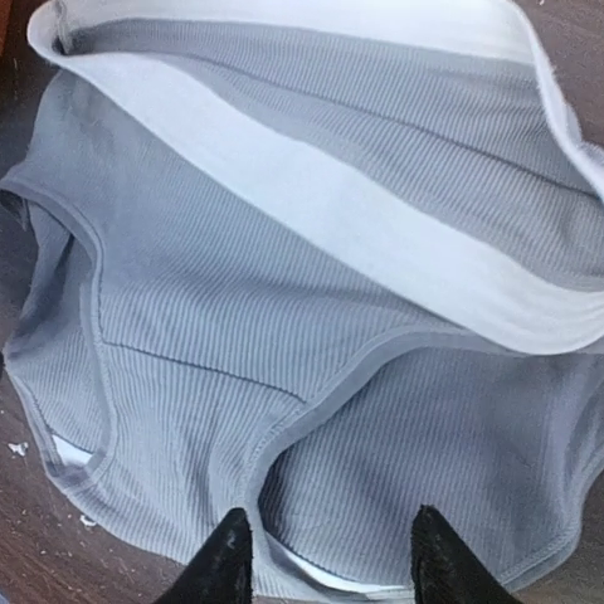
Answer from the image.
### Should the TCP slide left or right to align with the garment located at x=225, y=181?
left

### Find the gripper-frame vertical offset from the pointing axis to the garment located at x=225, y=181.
up 2.6 inches

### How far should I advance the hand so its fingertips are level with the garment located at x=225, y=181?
~3.6 inches

